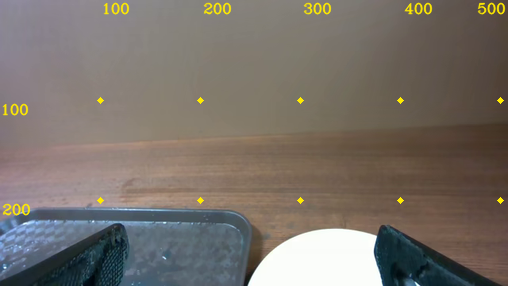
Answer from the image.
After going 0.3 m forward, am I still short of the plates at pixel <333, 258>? no
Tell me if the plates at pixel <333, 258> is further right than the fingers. yes
